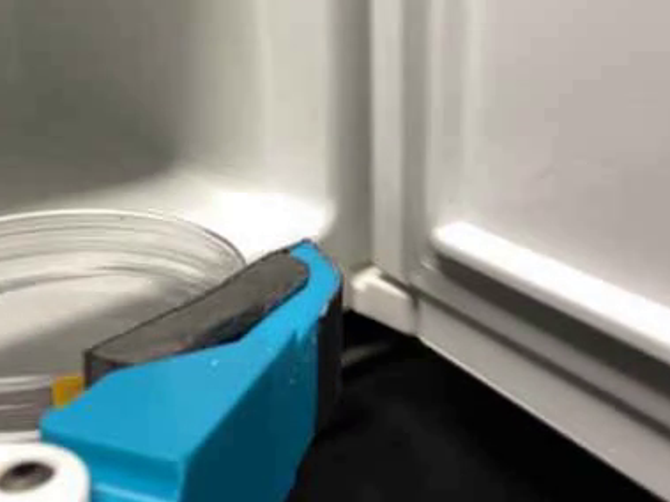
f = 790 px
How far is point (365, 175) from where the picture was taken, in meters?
0.277 m
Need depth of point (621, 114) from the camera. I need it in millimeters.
189 mm
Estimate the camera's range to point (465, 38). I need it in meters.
0.229 m
